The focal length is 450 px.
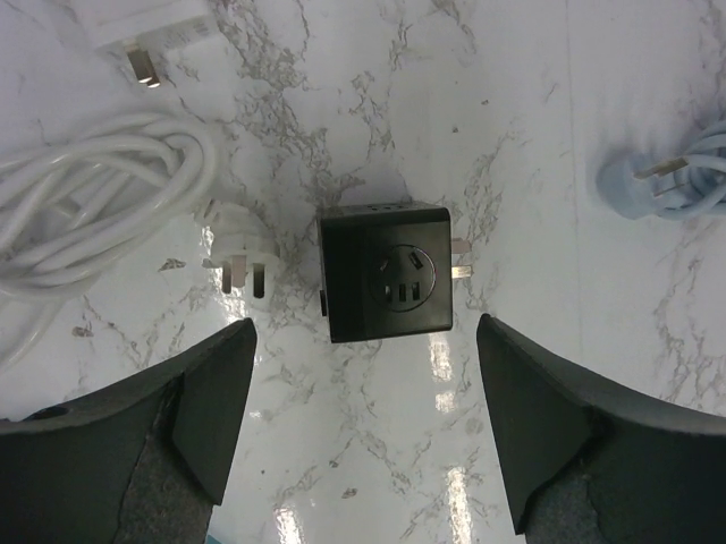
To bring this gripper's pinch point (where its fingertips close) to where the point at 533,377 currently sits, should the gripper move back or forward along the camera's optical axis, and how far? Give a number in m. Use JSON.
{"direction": "back", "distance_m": 0.052}

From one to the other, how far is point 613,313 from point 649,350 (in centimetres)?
4.3

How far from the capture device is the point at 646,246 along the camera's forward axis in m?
0.284

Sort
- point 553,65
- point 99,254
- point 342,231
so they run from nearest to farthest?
point 342,231 < point 99,254 < point 553,65

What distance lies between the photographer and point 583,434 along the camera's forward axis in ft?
0.244

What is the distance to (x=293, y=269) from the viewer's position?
0.829 ft

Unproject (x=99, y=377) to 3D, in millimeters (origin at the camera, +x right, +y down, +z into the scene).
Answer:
(-153, 59, 250)

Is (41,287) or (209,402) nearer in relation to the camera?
(209,402)

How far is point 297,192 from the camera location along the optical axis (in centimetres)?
24.4

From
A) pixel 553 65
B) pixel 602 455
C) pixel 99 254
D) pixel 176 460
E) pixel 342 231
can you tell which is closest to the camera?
pixel 602 455

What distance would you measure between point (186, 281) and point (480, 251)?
0.559 ft

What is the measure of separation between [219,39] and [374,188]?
10.9 centimetres

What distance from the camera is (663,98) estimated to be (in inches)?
10.39

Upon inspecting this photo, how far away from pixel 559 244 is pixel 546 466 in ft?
0.686

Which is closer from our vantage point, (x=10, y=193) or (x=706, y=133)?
(x=10, y=193)

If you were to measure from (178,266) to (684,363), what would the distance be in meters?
0.340

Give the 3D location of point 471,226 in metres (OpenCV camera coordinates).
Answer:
(0.060, -0.028, 0.263)

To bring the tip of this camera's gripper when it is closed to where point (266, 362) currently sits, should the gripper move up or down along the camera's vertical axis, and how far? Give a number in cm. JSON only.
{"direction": "down", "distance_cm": 3.4}

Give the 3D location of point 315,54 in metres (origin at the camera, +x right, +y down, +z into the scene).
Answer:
(-0.028, -0.114, 0.230)

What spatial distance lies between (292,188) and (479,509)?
0.829ft

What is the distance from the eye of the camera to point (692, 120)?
0.885 feet

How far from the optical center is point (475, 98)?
0.247 metres

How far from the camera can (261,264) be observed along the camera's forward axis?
0.233m

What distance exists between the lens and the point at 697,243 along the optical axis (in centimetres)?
28.9

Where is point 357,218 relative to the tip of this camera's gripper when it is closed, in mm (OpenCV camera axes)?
(-3, -43, 46)

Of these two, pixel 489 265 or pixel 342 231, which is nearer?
pixel 342 231

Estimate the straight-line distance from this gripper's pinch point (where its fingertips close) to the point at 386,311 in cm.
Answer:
5.5
